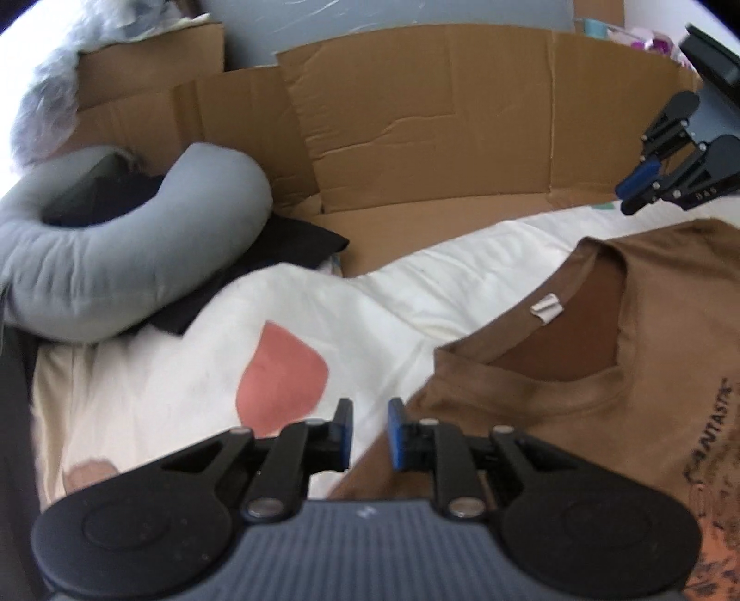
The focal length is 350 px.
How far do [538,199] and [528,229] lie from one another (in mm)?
100

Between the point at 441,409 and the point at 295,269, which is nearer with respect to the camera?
the point at 441,409

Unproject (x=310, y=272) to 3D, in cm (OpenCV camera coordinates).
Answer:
(-4.2, -3.4, 24.0)

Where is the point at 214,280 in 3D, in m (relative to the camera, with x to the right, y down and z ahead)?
(-0.109, -0.028, 0.225)

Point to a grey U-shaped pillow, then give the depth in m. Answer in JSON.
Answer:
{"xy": [116, 268], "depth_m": 0.168}

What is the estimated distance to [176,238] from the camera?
194 mm

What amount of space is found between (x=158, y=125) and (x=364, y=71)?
8.61 inches

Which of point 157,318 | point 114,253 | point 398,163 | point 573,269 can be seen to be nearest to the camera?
point 114,253

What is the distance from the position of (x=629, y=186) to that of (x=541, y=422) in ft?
0.729

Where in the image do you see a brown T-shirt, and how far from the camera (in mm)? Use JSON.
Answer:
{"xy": [615, 393], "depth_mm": 182}

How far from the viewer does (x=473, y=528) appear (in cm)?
5.0

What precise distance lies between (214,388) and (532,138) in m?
0.374

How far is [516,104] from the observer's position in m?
0.279

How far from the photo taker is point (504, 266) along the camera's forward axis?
0.265 m

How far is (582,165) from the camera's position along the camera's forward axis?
1.002 feet

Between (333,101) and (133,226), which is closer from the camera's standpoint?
(133,226)

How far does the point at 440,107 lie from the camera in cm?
30.1

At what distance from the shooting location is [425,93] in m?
0.291

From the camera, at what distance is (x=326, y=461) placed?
0.089 metres

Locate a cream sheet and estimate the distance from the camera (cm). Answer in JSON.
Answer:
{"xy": [416, 287], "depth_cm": 26.2}
